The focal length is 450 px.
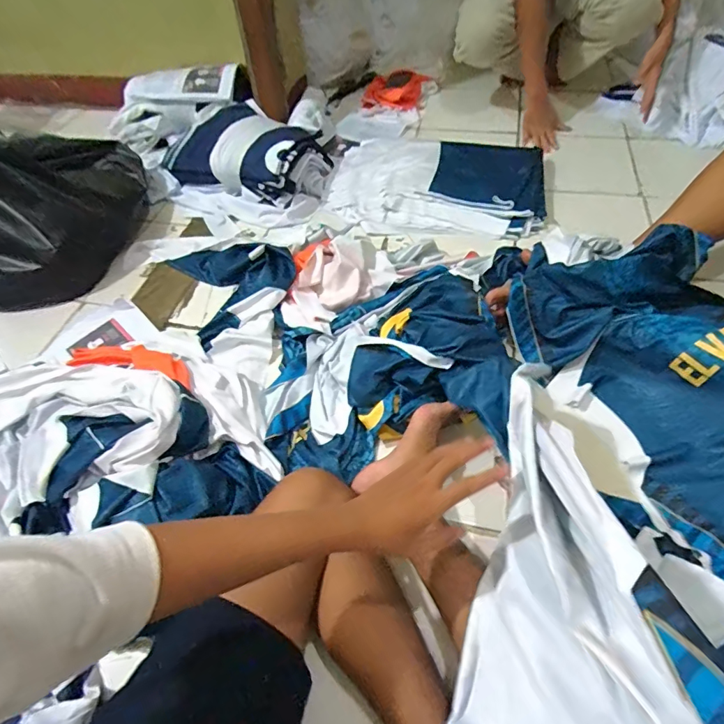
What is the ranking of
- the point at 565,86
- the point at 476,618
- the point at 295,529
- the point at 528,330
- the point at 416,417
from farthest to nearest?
1. the point at 565,86
2. the point at 528,330
3. the point at 416,417
4. the point at 476,618
5. the point at 295,529

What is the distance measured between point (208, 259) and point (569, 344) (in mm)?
792

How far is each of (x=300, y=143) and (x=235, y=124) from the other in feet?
0.698

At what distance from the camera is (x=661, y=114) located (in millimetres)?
1333

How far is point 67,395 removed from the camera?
0.743 m

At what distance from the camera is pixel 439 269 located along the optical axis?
940mm

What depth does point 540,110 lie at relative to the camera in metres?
1.328

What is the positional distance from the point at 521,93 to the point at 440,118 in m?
0.280

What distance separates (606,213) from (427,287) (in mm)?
594

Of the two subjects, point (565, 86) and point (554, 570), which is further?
point (565, 86)

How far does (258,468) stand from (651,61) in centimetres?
141.0

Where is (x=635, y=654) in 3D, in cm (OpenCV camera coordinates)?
(22.6, 24.3, 37.6)

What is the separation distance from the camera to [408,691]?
1.666ft

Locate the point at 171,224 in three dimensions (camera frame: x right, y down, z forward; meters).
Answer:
(-0.495, -0.356, 1.178)

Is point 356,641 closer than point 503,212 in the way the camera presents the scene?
Yes

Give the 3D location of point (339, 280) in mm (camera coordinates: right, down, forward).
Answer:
(-47, -167, 932)

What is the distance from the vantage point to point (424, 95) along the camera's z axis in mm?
1589

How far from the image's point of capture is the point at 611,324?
2.586 ft

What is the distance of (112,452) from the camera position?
0.620 metres

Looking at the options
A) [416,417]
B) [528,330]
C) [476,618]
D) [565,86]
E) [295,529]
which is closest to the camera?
[295,529]

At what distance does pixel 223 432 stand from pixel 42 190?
0.801 meters

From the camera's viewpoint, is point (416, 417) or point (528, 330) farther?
point (528, 330)

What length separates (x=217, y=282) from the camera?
1057 mm
